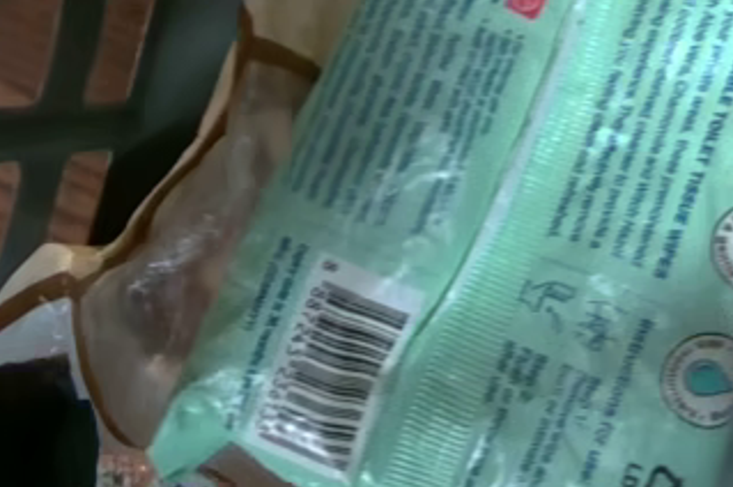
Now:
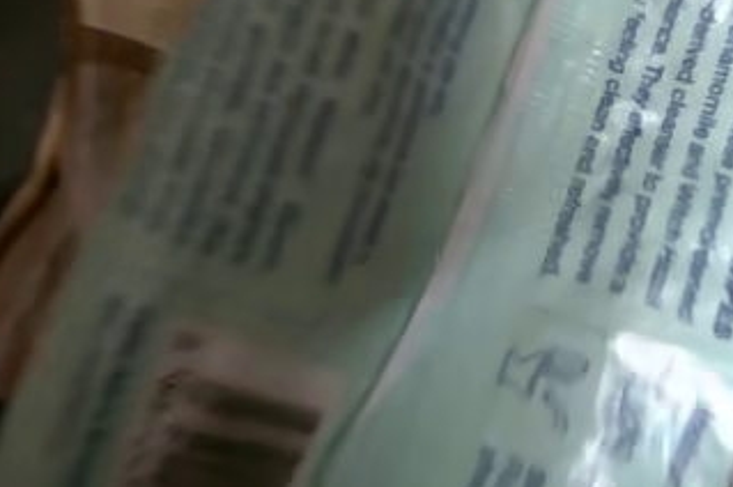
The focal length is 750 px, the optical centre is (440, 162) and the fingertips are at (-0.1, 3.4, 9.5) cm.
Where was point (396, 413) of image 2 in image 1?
[454, 317]
